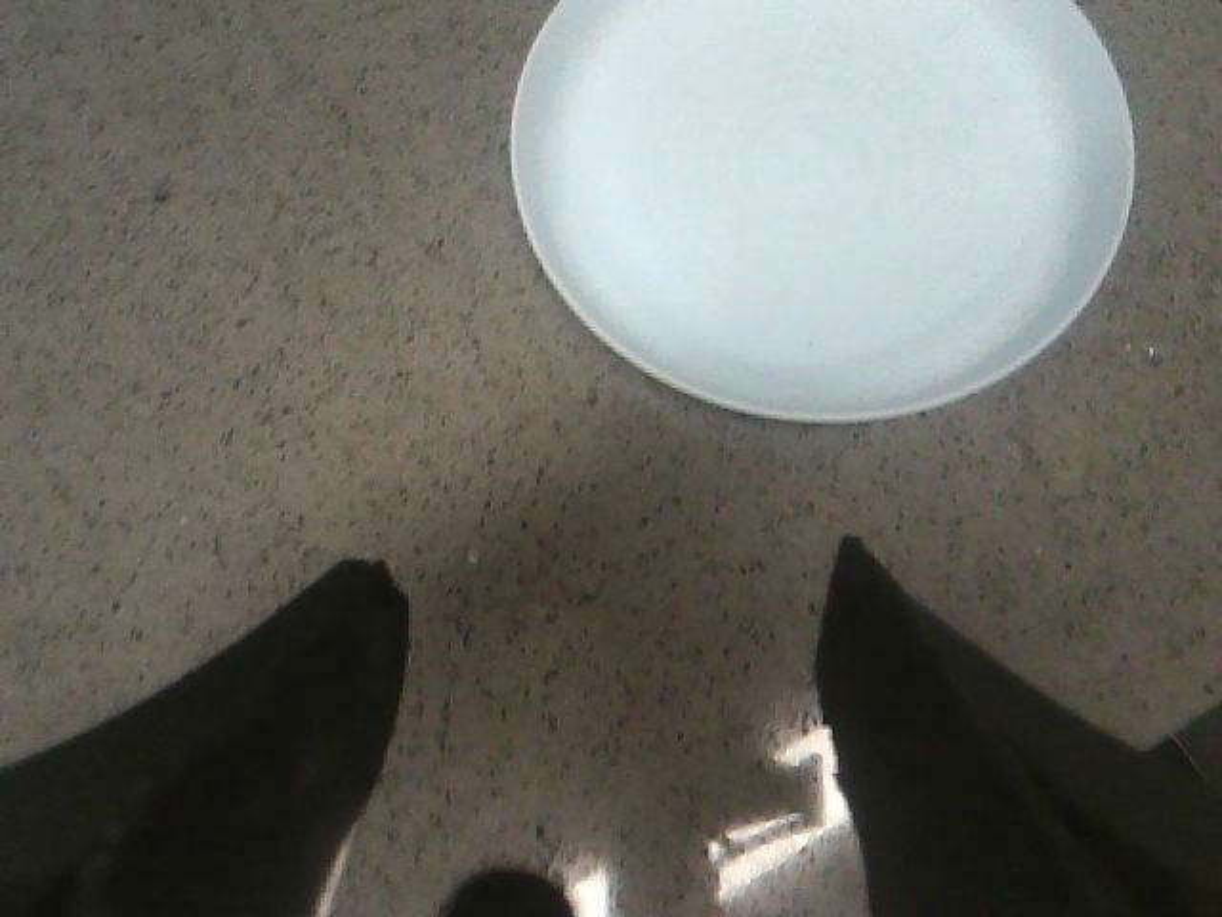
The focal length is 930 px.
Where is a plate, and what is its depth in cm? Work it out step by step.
Pixel: (829, 211)
Edge pixels: (520, 211), (1127, 211)
Apparent size = 1127 - 520 = 607 px
Actual size ~ 17.6 cm
Depth = focal length * actual size / apparent size = 930 * 17.6 / 607 = 27.0 cm
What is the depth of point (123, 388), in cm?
29.0
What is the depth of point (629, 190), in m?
0.30
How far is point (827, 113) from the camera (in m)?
0.30
